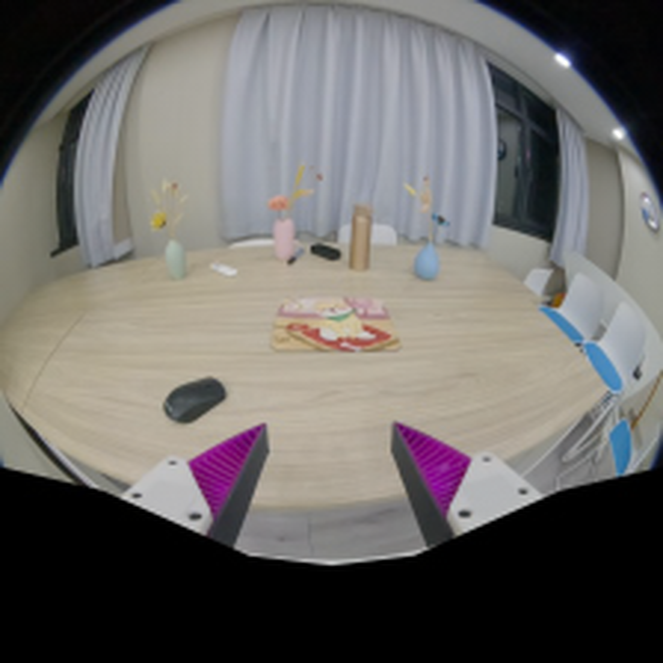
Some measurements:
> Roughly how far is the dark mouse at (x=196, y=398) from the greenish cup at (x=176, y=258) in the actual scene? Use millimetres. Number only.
569
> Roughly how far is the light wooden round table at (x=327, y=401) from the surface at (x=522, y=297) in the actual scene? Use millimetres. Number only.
854
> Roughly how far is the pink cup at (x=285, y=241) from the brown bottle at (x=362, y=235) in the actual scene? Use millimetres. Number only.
260
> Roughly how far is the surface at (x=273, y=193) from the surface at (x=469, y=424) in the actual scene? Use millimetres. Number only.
1363
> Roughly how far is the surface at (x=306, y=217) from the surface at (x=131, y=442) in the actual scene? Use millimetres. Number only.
1340
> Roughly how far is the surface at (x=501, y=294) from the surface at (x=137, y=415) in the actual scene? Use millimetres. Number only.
1071
